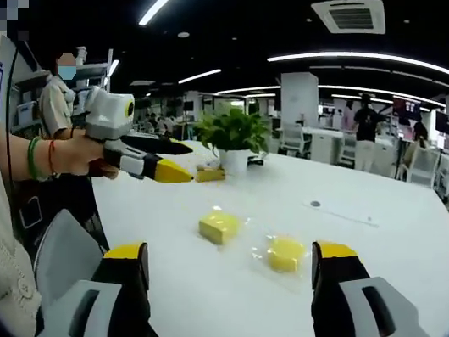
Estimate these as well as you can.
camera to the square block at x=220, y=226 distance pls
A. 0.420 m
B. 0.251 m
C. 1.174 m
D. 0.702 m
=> A.
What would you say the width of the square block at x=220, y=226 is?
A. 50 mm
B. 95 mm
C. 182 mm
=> B.
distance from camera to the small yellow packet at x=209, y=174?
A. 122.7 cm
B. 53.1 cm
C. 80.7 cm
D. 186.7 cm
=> C.
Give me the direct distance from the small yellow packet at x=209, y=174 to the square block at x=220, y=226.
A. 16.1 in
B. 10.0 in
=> A.
